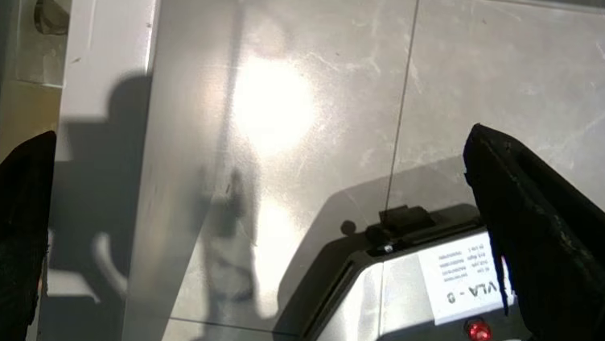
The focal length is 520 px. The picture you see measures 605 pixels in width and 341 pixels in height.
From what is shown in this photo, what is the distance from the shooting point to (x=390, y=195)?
0.899 m

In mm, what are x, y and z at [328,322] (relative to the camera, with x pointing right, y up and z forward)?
(28, -188, 659)

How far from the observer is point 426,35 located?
89.9 centimetres

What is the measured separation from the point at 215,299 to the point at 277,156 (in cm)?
26.7

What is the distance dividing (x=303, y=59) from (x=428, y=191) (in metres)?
0.298

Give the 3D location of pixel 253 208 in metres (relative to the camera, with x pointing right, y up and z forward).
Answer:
(-0.086, -0.064, 0.877)

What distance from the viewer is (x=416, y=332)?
2.162 feet

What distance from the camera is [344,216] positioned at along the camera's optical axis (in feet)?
2.940

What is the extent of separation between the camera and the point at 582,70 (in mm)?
904

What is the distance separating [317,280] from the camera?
0.923 meters

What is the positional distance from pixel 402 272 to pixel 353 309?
0.240 feet

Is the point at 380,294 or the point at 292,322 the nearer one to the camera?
the point at 380,294

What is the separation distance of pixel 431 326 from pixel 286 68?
453 mm

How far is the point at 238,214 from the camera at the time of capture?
87.8 cm

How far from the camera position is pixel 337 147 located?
88.3 cm

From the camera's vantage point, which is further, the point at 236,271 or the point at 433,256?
the point at 236,271

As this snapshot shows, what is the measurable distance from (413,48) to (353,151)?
0.194 metres

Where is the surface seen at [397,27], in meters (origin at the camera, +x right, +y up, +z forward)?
(0.147, 0.233, 0.890)

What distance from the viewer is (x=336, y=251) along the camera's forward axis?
0.892 metres

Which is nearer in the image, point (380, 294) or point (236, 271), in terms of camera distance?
point (380, 294)

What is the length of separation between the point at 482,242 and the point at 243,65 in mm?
454
